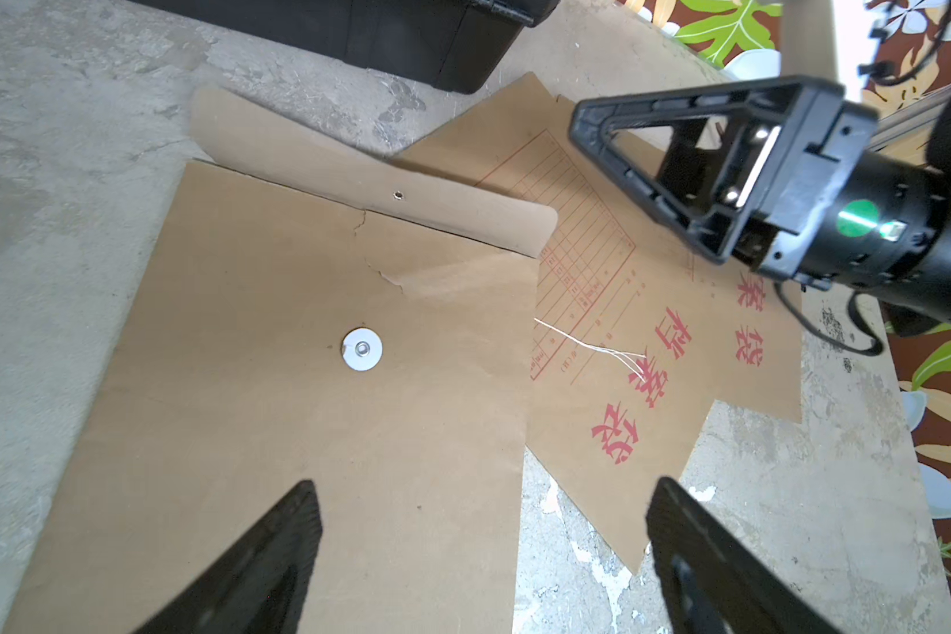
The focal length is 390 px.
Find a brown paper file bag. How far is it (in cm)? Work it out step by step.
Pixel: (231, 409)
Edge pixels: (111, 360), (519, 506)
Span in the image = √((519 - 111)² + (506 - 360)²) = 433 px
Physical span ≈ 24.3 cm
Distance = focal length × physical span / span in the image = 390 × 24.3 / 433 = 21.9 cm
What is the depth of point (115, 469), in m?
0.184
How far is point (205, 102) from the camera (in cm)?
24.3
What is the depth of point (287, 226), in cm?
24.5
